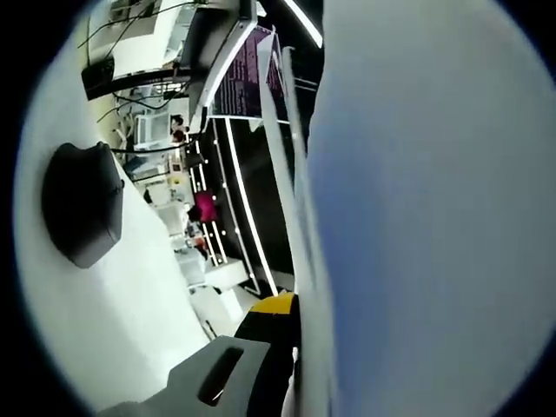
Question: Checking: how far is the surface at (204,208) from my camera right now, in metres?
Answer: ~2.91m

Question: distance from camera to the surface at (228,173), in metres?
Answer: ~4.87m

Question: I'd like the distance from the camera to the surface at (221,89). Give it in metres.
Answer: ~0.29m

Question: Is the surface at (239,267) farther from the camera than the surface at (265,182), or is it the other way around?
Answer: the surface at (239,267)

Question: In the actual world, the surface at (240,131) is how far from the surface at (221,89), in metres?
Answer: ~4.09m

Question: Depth of the surface at (257,186) from the viewer, in metres?
Answer: ~4.00m

Question: Under 1.7m from the camera, the surface at (240,131)?
Answer: no

